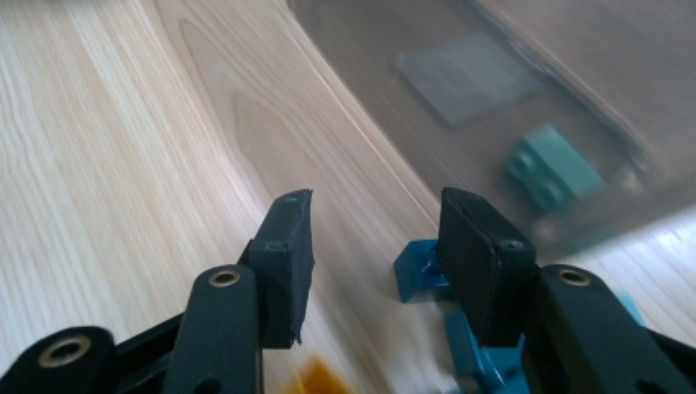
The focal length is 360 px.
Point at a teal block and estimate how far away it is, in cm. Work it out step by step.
Pixel: (554, 168)
Edge pixels: (523, 138), (575, 198)
Span in the image = √((575 − 523)² + (198 − 138)²) = 79 px
True span ≈ 3.1 cm
Depth = focal length × true span / span in the image = 360 × 3.1 / 79 = 14.1 cm
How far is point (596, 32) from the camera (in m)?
0.24
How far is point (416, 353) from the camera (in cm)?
11.5
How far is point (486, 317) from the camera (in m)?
0.07
